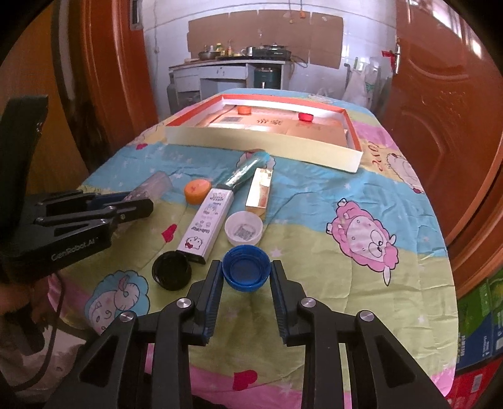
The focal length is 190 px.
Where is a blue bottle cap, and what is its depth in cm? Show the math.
Location: (246, 271)
Opposite edges: (246, 244), (246, 292)
Apparent size = 292 - 244 = 48 px
True size: about 3.1 cm
Distance = focal length * true size / apparent size = 190 * 3.1 / 48 = 12.3 cm
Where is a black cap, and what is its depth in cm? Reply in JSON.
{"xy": [172, 270], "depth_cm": 13.2}
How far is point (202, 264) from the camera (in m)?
0.15
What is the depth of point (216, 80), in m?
1.75
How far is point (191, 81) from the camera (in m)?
1.59
